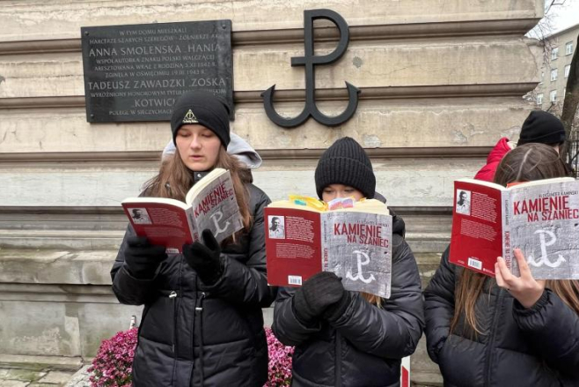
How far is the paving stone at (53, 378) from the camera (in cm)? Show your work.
Edge pixels: (38, 382), (72, 373)
Real span ~ 28.7 cm
Apparent span = sqrt((72 - 38)**2 + (382 - 373)**2) = 35 px
Focal length ~ 410 px
Distance from the camera = focal length * real span / apparent span = 410 * 28.7 / 35 = 336.2 cm
